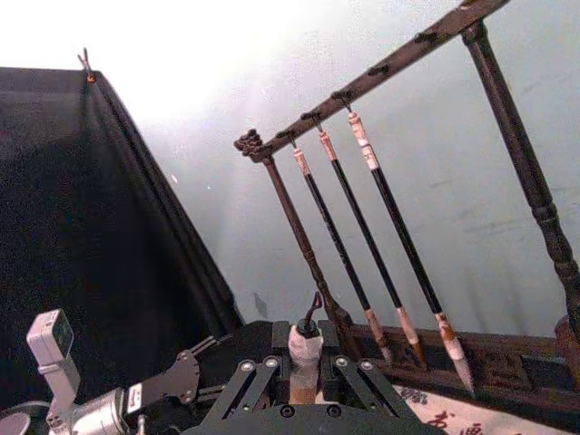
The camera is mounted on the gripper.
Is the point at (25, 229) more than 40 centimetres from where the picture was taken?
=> Yep
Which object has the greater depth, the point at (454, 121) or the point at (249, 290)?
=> The point at (249, 290)
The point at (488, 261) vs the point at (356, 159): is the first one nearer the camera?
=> Yep
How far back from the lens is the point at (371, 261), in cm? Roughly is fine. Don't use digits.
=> Fifty-three centimetres
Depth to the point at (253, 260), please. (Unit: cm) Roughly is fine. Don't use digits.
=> Eighty-four centimetres
